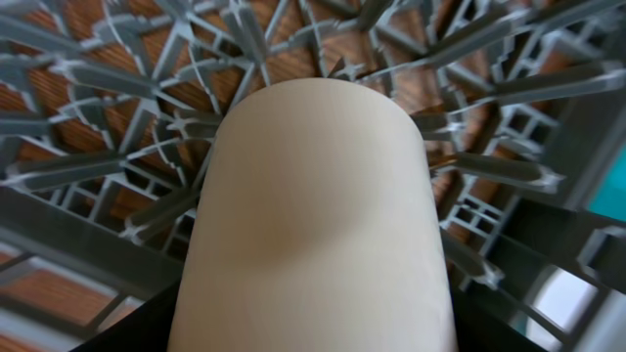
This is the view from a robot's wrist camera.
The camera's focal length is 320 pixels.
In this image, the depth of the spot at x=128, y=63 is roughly 20.2 centimeters.
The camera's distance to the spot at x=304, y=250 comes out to 6.7 centimeters.
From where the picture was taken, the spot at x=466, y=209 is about 22.7 centimeters away.
